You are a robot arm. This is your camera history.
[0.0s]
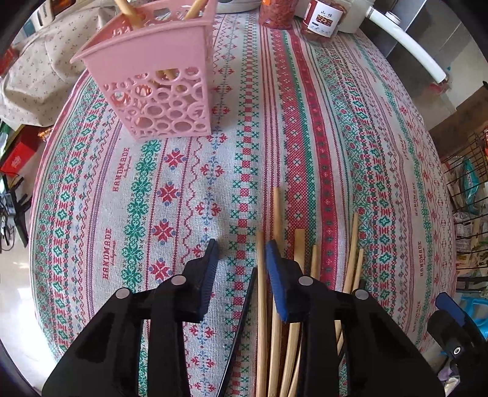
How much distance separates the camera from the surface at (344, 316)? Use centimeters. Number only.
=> 6.1
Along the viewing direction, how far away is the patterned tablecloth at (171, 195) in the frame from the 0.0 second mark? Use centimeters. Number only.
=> 13.7
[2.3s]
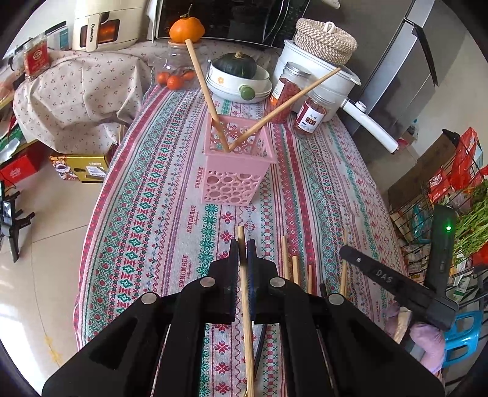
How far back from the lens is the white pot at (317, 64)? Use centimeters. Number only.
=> 33.8
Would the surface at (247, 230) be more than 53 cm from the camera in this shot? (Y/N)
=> N
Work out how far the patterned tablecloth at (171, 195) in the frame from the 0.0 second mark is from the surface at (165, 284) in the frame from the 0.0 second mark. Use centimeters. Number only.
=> 7.8
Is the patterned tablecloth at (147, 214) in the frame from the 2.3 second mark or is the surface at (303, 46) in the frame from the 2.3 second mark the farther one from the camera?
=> surface at (303, 46) in the frame from the 2.3 second mark
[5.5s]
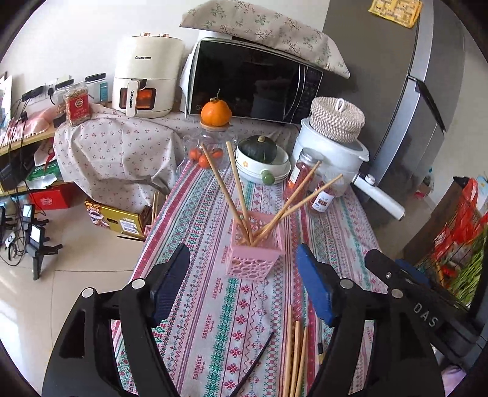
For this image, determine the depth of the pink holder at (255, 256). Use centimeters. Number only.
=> 27.4
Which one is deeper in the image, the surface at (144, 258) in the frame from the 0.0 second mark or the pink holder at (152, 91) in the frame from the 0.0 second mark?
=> surface at (144, 258) in the frame from the 0.0 second mark
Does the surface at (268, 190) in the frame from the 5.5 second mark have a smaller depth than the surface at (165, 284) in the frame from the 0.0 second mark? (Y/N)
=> N
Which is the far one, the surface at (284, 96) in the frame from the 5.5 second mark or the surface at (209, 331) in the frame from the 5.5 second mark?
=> surface at (284, 96) in the frame from the 5.5 second mark
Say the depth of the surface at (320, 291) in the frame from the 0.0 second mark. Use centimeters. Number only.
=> 7.2
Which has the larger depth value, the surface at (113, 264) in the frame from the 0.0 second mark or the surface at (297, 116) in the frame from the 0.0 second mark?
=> surface at (297, 116) in the frame from the 0.0 second mark
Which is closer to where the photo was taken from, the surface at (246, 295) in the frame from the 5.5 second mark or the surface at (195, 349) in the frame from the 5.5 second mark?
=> surface at (195, 349) in the frame from the 5.5 second mark
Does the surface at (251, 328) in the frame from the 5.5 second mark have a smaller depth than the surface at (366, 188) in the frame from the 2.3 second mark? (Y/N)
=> Y
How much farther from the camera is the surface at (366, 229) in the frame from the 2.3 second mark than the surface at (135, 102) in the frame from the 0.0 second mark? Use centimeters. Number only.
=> 23.4
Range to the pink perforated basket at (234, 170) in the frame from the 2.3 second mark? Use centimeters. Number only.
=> 21.4
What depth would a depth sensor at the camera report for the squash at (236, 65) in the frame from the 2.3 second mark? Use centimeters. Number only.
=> 36.7
